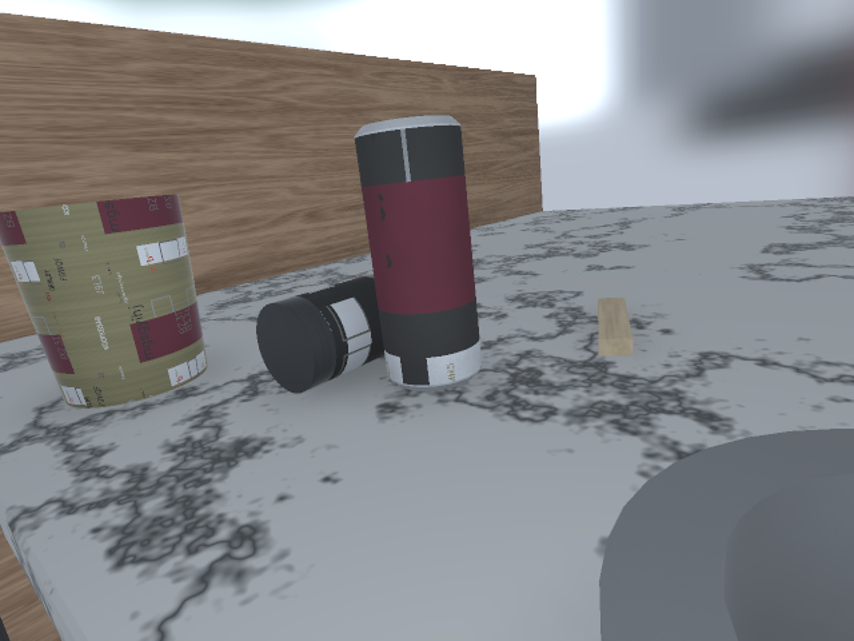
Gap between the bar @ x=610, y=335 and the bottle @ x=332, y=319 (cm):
10.7
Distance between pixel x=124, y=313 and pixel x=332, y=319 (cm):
12.0
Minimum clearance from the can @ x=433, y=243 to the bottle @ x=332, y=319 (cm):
0.6
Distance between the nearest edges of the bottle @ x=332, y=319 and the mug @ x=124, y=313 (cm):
5.7
